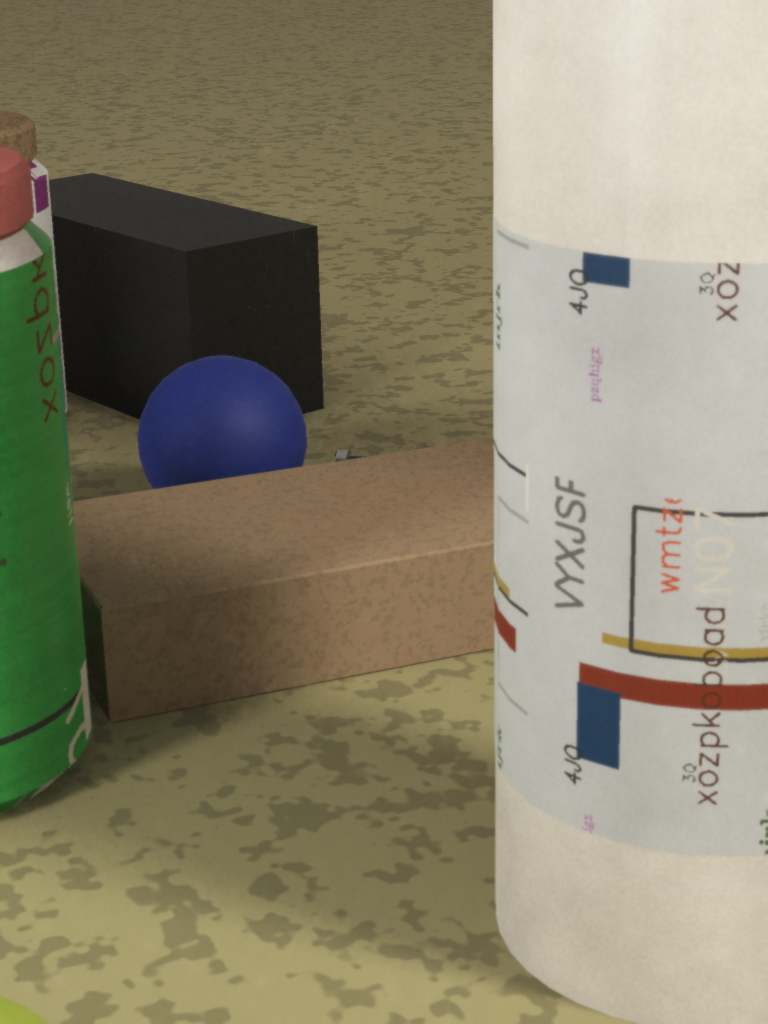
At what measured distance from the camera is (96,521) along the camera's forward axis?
0.567 m

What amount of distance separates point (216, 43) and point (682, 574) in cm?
167.5

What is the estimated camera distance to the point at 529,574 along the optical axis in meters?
0.373

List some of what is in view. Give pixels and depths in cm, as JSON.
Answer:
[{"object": "box", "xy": [286, 578], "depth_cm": 52.3}, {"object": "block", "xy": [179, 290], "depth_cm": 72.5}]

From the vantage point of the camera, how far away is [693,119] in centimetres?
32.3

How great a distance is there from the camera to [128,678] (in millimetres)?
515

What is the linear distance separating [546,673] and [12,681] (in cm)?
14.6

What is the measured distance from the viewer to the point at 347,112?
4.925 feet

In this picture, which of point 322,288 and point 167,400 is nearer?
point 167,400

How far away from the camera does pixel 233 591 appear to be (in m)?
0.518

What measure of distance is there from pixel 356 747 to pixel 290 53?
1.442m

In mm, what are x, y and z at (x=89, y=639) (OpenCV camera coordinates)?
(-80, 35, 525)

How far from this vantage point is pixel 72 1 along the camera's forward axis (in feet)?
7.806

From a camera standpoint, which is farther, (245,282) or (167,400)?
(245,282)

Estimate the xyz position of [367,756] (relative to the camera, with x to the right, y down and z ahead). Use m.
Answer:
(-0.004, 0.063, 0.497)

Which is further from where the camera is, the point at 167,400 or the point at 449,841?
the point at 167,400

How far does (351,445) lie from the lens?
73.4cm

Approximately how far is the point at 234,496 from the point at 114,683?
0.091 metres
